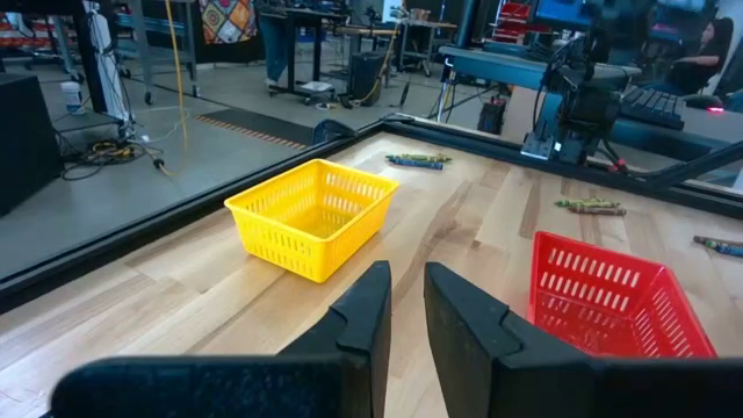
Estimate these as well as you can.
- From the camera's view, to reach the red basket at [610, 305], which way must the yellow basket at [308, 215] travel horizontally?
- Right.
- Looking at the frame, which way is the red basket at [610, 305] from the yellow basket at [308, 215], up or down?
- Down.
